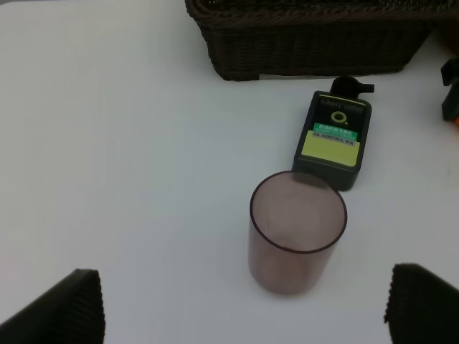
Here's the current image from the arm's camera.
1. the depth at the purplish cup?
approx. 0.390 meters
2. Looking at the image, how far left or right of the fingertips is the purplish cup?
0.054 meters right
